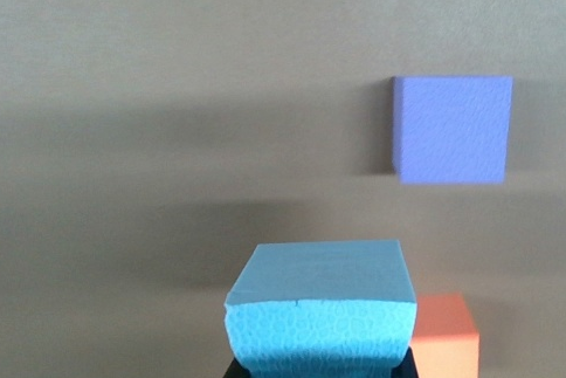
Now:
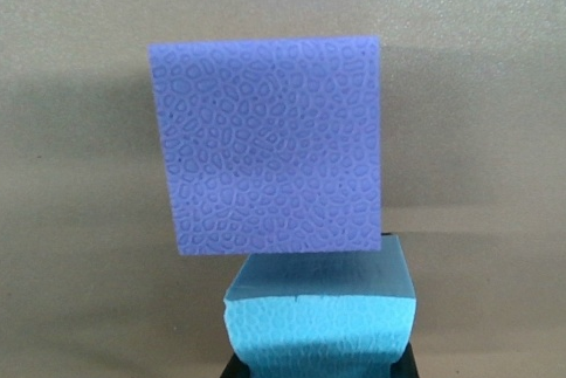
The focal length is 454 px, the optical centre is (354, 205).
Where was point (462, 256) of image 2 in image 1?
[529, 204]
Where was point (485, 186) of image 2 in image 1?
[546, 160]
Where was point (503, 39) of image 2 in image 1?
[561, 74]
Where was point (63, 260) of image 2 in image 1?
[282, 202]
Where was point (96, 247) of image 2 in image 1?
[305, 194]
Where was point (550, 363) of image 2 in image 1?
out of view
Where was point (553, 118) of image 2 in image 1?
out of view
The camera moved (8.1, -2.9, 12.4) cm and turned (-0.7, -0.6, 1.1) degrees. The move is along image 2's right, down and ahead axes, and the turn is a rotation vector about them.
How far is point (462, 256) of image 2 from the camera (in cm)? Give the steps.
Match in image 1: (529, 204)
Lens distortion: small
Corrected for the turn = (529, 204) rotated by (0.7, 0.6, -1.1) degrees = (534, 195)
Shift in x = 534 - 462 = 72 px
Pixels from centre = 534 - 354 = 180 px
Depth = (focal length * move right - pixels from centre * move ahead) / shift = (454 * 8.1 - 180 * 12.4) / 72 = (3677.4 - 2232) / 72 = 1445.4 / 72 = 20.1 cm
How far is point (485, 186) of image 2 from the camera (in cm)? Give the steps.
Match in image 1: (546, 160)
Lens distortion: small
Corrected for the turn = (546, 160) rotated by (0.7, 0.6, -1.1) degrees = (551, 150)
Shift in x = 551 - 485 = 66 px
Pixels from centre = 551 - 354 = 197 px
Depth = (focal length * move right - pixels from centre * move ahead) / shift = (454 * 8.1 - 197 * 12.4) / 66 = (3677.4 - 2442.8) / 66 = 1234.6 / 66 = 18.7 cm
